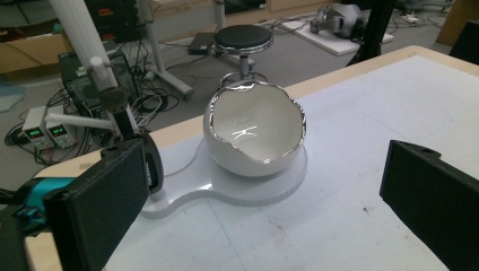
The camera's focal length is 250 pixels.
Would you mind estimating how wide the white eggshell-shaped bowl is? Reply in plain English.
Something like 13.0 centimetres.
